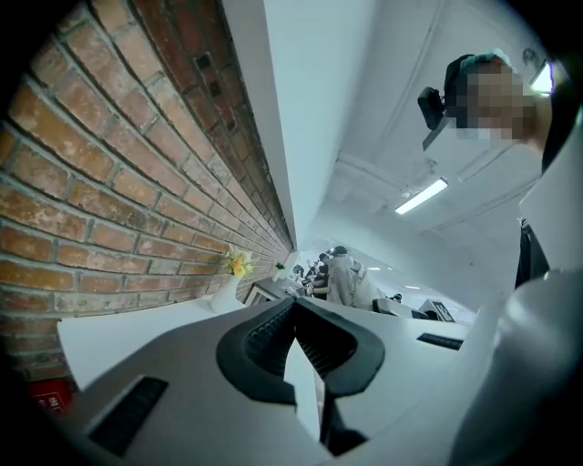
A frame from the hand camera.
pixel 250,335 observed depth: 60 millimeters
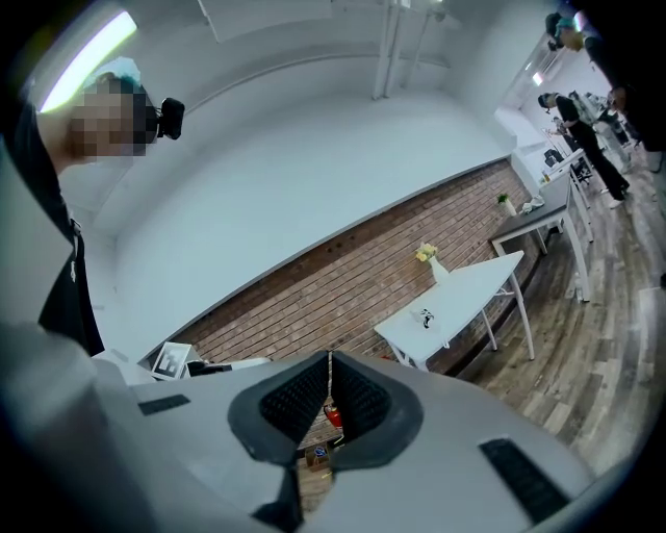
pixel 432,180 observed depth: 1063 millimeters
